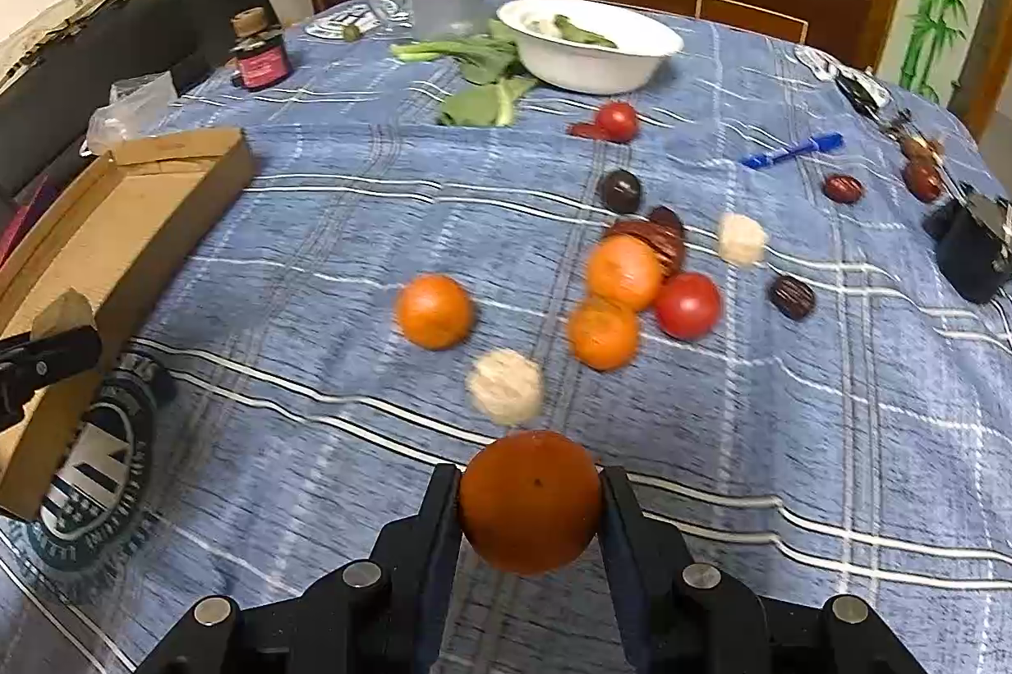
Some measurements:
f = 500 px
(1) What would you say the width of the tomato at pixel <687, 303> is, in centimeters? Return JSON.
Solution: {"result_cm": 3.0}
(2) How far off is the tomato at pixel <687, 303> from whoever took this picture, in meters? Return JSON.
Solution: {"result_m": 0.214}
